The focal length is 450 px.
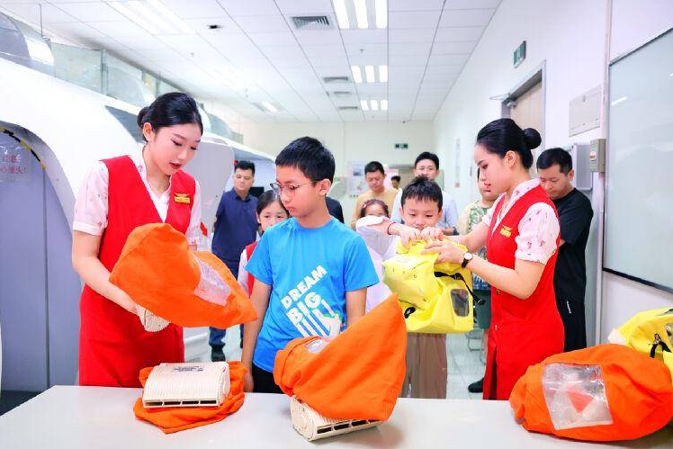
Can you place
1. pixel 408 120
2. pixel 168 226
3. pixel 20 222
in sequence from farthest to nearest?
pixel 408 120, pixel 20 222, pixel 168 226

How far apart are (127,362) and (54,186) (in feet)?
4.33

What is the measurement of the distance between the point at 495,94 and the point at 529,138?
331 cm

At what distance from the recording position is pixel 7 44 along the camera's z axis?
2290 millimetres

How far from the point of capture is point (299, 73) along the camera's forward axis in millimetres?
7002

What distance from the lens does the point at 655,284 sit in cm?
188

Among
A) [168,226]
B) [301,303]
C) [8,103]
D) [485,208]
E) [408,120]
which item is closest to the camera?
[168,226]

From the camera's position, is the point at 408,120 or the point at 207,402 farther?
the point at 408,120

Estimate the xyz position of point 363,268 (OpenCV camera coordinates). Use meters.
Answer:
(0.09, 0.14, 1.42)

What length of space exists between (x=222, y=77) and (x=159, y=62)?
1.04m

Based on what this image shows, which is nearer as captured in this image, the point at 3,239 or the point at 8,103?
the point at 8,103

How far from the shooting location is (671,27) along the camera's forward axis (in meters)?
1.76

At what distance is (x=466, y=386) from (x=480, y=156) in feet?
6.96

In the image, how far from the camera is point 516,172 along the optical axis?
1572mm

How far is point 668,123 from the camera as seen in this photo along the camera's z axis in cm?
181

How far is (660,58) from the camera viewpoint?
6.06 ft

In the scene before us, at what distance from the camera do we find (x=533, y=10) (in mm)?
3461

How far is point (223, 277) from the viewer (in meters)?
1.14

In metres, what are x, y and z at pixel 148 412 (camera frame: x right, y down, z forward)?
(-0.44, 0.44, 1.05)

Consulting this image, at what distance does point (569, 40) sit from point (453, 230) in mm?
1415

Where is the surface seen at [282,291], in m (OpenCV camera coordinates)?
(-0.17, 0.21, 1.42)

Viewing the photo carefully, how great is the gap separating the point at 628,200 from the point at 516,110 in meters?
2.24

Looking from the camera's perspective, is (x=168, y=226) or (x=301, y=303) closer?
(x=168, y=226)
